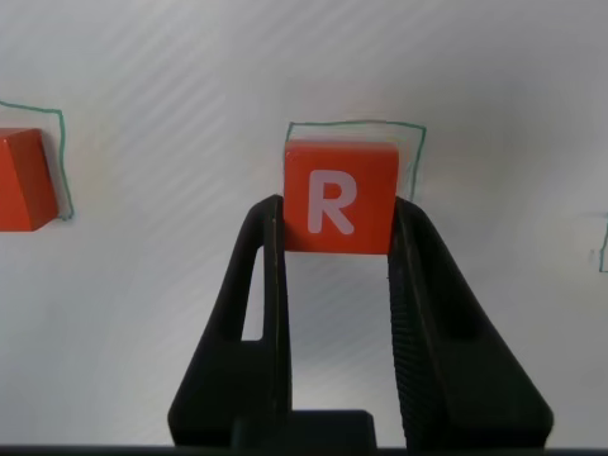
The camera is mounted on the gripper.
The camera sees the point at (588, 289) at a depth of 14.6 cm.
Measured in 3D, the distance from the point at (445, 366) to the point at (227, 160) is 8.7 cm.
The point at (227, 160) has a depth from the camera of 12.8 cm.
The segment joining the point at (46, 332) and the point at (210, 431) has a length of 12.1 cm.
